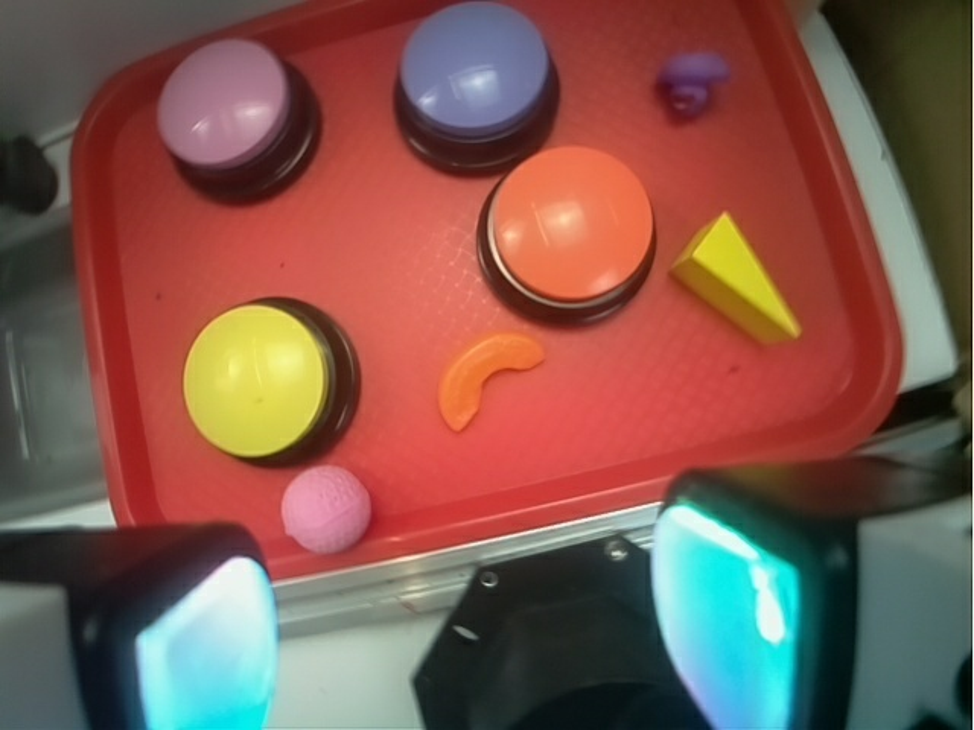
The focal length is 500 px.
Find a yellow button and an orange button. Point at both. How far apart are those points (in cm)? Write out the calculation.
Yellow button: pixel (254, 379), depth ≈ 22.6 cm
Orange button: pixel (569, 224), depth ≈ 22.9 cm
Difference in the image plane ≈ 16.0 cm
Depth difference = 22.9 - 22.6 = 0.3 cm
Straight-line distance = √(difference in the image plane² + depth difference²) = √(16.0² + 0.3²) = 16.0 cm
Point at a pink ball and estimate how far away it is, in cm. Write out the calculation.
Location: (326, 508)
Opposite edges: (282, 509), (370, 509)
Size in the image = 370 - 282 = 88 px
Real size ≈ 4.0 cm
Distance = focal length × real size / size in the image = 500 × 4.0 / 88 = 22.7 cm
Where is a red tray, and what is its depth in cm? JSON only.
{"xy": [647, 394], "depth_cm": 24.9}
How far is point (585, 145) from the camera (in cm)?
26.3
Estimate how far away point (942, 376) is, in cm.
24.3
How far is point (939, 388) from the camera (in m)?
0.24
